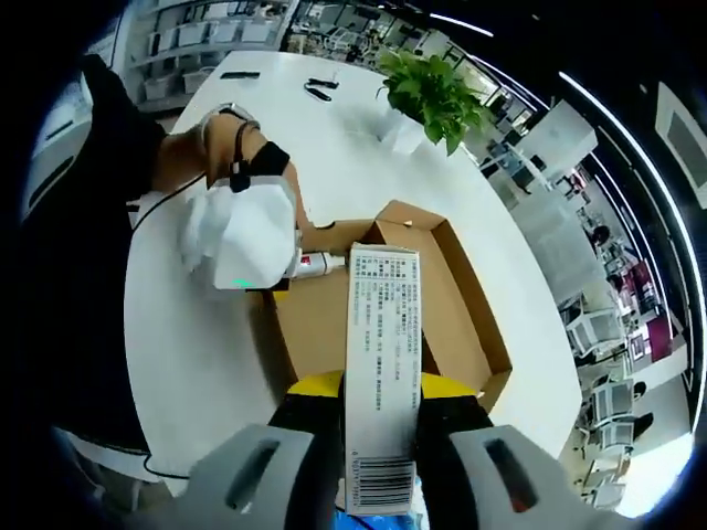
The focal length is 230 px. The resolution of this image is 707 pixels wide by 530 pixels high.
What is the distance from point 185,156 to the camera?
0.178 meters

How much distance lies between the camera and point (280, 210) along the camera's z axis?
15.2 cm

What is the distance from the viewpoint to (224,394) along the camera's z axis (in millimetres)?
214

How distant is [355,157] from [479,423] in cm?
59.3

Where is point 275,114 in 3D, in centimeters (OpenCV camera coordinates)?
(-26.7, -43.8, 51.3)

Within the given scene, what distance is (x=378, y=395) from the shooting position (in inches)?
3.12

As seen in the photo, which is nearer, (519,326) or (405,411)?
(405,411)

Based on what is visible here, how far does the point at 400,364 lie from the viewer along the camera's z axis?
3.29 inches

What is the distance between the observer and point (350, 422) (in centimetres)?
7.5

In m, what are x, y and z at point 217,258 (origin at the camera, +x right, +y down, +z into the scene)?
(-0.102, -0.007, 0.131)

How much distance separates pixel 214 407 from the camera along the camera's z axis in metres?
0.199

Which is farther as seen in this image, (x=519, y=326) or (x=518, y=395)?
(x=519, y=326)

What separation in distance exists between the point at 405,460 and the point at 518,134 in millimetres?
5915

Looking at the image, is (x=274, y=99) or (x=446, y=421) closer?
(x=446, y=421)

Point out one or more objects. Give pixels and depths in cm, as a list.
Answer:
- white table (188, 320): 23.2 cm
- green plant (434, 94): 46.2 cm
- white label (382, 366): 8.3 cm

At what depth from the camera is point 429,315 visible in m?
0.299

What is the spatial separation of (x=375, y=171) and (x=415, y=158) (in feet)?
0.738

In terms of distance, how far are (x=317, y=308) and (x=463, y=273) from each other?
0.815ft
